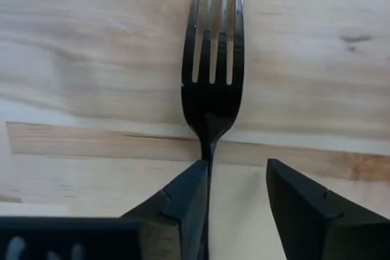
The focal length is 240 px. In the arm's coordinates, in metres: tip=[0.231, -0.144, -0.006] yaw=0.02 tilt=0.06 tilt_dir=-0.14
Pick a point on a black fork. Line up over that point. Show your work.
Black fork: at (212, 75)
Where the gripper would land: (238, 164)
Gap right in the image ≈ -0.012 m
Gap up in the image ≈ 0.043 m
Image right, in the arm's axes = (cos(yaw), sin(yaw)) = (cos(0.02), sin(0.02)) = (1.000, 0.020)
Image up, in the arm's axes = (-sin(yaw), cos(yaw)) = (-0.020, 1.000)
Move = gap right × image right + gap up × image up = -0.012 × (1.000, 0.020) + 0.043 × (-0.020, 1.000) = (-0.013, 0.043) m
New position = tip + move = (0.231, -0.144) + (-0.013, 0.043) = (0.218, -0.101) m
Distance to move = √((-0.013)² + 0.043²) = 0.045 m
Already lined up (within 0.02 m)? 0.045 ≥ 0.02, so no
